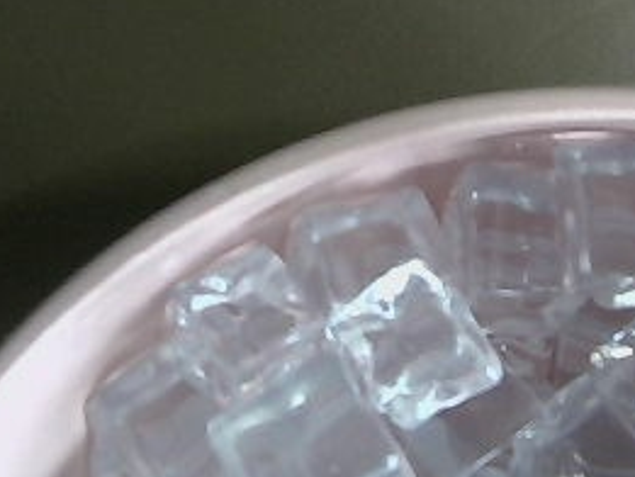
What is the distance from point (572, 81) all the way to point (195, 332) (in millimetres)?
94

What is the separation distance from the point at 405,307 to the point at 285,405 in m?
0.03

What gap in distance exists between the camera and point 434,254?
18.1 centimetres

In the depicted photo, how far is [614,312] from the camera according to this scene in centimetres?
17.8

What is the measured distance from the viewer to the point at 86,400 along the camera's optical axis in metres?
0.19

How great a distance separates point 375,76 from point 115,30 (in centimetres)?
5.5

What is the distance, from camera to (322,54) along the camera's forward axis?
229mm

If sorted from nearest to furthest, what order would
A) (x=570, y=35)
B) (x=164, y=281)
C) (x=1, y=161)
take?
(x=164, y=281) → (x=570, y=35) → (x=1, y=161)

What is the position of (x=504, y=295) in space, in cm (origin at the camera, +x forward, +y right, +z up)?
(18.0, 3.0, -0.9)

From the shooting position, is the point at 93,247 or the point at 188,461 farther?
the point at 93,247

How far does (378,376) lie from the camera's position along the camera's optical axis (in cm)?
18.0

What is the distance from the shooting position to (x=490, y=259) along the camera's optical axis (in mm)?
181

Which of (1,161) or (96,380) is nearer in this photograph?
(96,380)

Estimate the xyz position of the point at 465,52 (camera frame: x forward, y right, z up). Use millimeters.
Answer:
(226, 30, 38)

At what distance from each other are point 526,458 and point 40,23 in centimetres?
13.2

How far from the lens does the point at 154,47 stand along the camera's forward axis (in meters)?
0.23

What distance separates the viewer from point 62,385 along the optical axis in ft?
0.59

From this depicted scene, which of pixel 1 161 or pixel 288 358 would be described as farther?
pixel 1 161

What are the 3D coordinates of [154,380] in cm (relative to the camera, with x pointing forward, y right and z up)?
(18.8, -2.6, -2.3)

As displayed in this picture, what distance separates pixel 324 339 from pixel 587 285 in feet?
0.14

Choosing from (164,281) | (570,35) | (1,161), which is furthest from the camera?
(1,161)

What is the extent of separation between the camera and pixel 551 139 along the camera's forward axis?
0.566ft

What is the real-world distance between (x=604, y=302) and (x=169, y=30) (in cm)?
10.8
